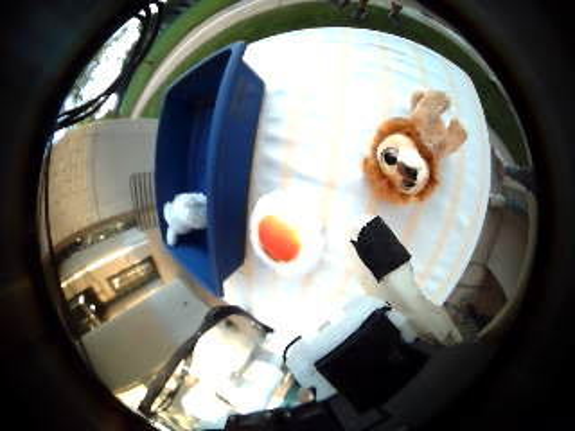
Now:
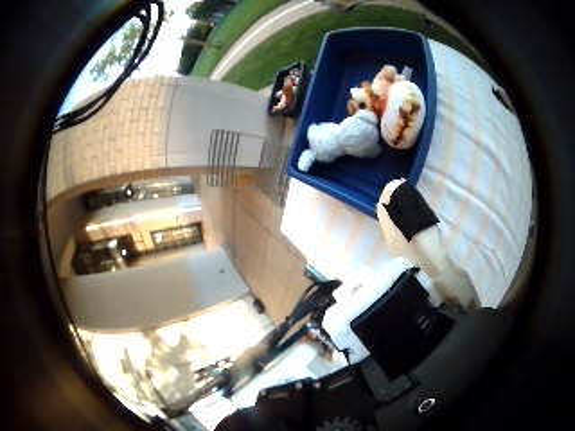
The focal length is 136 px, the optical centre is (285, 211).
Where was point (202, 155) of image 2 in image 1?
[126, 201]
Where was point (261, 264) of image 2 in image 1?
hidden
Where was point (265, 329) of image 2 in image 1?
[247, 347]
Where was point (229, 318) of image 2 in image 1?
[210, 346]
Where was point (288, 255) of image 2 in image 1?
hidden
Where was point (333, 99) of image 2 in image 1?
[183, 165]
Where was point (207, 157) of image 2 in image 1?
[131, 201]
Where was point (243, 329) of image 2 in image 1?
[227, 352]
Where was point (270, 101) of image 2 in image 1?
hidden
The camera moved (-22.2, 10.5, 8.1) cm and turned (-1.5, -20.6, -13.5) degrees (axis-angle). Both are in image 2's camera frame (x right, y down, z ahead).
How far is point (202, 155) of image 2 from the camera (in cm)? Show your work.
Same point in image 1: (126, 201)
Lens distortion: too large to triangulate
Depth by eye ≈ 101.4 cm
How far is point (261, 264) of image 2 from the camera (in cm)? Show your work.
Same point in image 1: hidden, so can't triangulate
Depth by eye ≈ 232.9 cm
